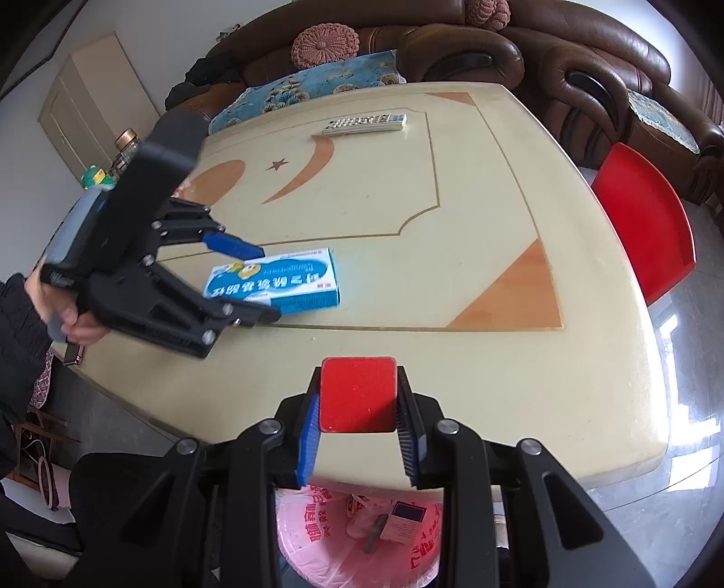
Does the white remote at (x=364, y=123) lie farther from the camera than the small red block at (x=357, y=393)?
yes

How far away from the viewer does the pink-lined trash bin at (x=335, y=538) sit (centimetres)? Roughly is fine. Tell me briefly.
About 38 centimetres.

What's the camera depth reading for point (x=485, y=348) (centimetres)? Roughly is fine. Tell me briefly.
Approximately 19 centimetres.

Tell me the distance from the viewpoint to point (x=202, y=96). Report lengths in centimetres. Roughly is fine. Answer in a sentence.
It's roughly 101 centimetres from the lens.

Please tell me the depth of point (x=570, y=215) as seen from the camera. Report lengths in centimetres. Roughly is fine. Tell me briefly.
Estimated at 23 centimetres.

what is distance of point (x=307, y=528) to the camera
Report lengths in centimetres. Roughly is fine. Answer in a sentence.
Point (x=307, y=528) sits about 35 centimetres away.

